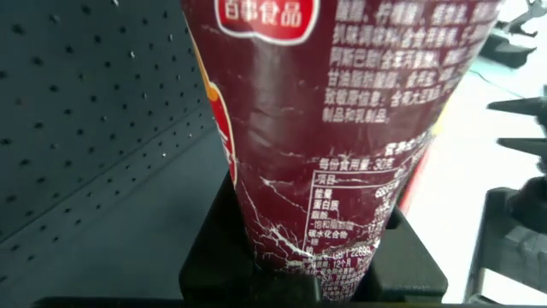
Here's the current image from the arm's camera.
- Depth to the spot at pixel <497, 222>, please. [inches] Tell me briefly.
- Roughly 17.0 inches.
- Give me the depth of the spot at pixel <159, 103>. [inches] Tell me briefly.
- 13.0 inches.
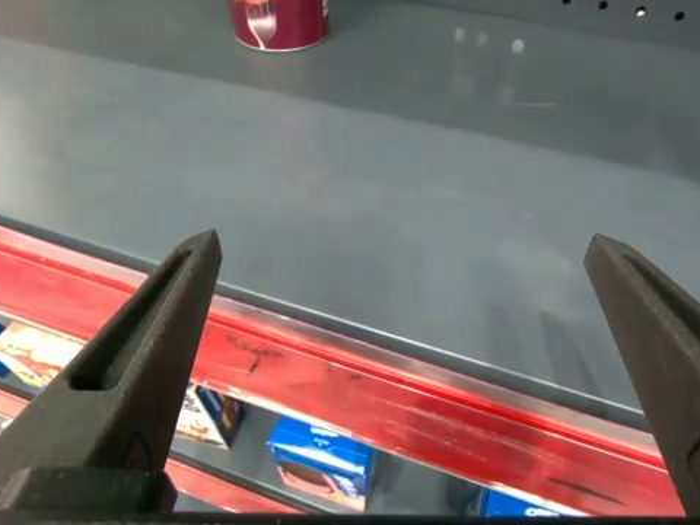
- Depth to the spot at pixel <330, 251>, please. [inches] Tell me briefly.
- Roughly 9.1 inches.
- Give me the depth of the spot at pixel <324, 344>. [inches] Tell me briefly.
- 7.9 inches.
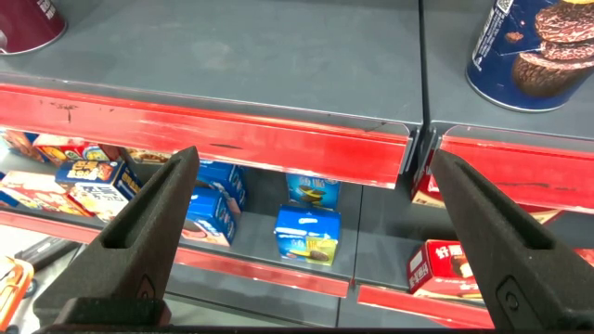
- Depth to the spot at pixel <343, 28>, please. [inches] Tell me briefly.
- Roughly 10.1 inches.
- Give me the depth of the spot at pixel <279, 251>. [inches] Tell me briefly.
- 20.9 inches.
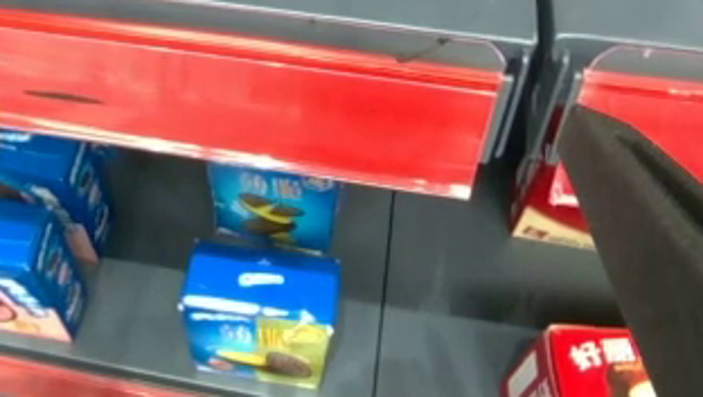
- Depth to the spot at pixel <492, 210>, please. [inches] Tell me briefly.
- Roughly 25.2 inches.
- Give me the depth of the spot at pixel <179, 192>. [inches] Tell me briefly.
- 24.1 inches.
